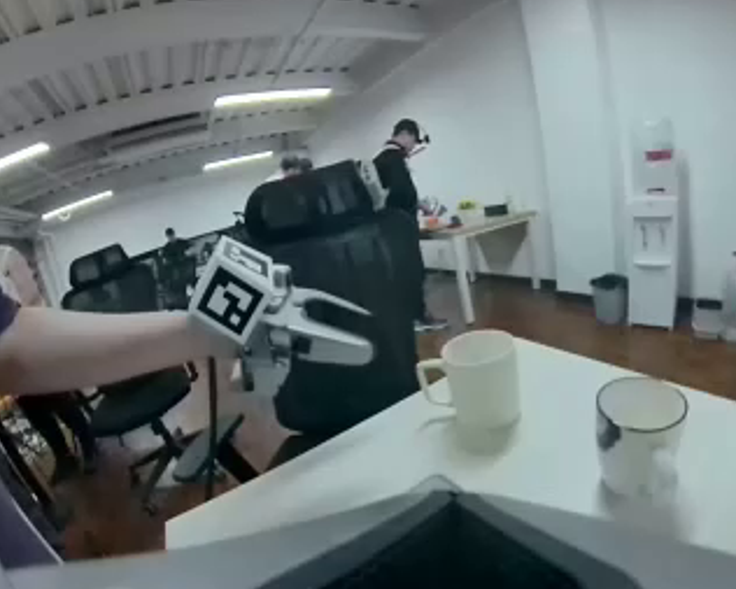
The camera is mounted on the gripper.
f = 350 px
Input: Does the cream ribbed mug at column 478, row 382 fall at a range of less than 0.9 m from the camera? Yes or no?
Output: yes
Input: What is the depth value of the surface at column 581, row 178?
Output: 1.93 m, roughly.
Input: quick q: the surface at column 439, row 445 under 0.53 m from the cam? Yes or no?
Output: yes
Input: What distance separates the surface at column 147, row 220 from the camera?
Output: I'd say 4.92 m.
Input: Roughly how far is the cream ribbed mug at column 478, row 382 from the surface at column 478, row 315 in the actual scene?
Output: 2.30 m or so.
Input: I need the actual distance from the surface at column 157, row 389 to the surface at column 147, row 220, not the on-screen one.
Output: ~4.18 m
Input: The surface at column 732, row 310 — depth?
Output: Roughly 1.18 m.
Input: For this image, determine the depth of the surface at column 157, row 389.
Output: Maybe 1.66 m.
